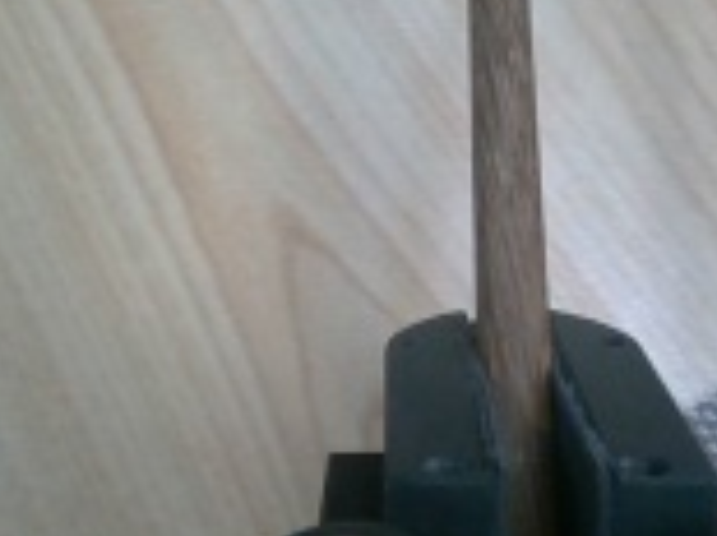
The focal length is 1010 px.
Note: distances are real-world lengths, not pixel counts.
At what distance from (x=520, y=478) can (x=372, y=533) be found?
1.9cm

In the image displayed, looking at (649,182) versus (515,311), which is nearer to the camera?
(515,311)

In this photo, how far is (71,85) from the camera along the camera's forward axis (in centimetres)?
16.0

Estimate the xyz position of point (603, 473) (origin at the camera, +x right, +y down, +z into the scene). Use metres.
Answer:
(0.019, 0.016, 0.075)

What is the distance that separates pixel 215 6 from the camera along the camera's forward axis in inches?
6.46

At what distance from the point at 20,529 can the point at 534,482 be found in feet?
0.270

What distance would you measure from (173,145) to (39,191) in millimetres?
21

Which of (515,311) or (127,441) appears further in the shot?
(127,441)

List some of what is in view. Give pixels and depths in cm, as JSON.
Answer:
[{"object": "stick", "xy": [501, 136], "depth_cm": 10.9}]

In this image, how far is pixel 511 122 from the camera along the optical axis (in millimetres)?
109

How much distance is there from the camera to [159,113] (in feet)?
0.520

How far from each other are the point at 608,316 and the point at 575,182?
0.021 meters

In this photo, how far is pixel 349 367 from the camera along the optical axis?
145 millimetres

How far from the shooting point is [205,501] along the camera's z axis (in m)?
0.139

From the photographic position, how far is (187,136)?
0.516 ft

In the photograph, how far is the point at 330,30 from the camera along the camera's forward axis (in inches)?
6.39

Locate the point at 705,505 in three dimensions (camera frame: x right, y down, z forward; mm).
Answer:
(26, 18, 73)
